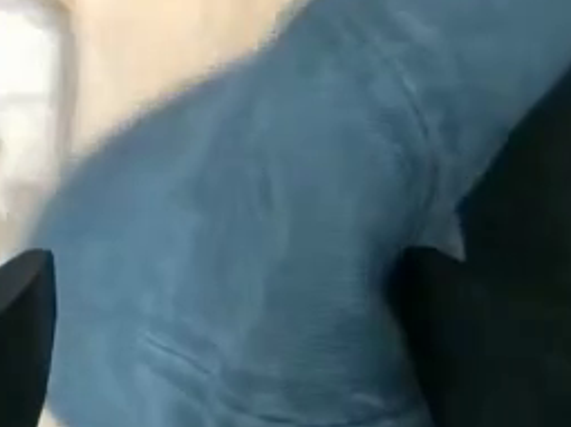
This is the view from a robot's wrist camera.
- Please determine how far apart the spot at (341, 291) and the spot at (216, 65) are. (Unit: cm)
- ~16.2 centimeters
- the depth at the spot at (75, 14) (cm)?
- ~27.6 centimeters
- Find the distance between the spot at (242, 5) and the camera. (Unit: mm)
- ~247 millimeters
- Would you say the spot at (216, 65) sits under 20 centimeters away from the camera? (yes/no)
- no
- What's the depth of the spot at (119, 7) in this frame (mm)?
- ~267 millimeters
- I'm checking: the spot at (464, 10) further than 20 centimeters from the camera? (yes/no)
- no
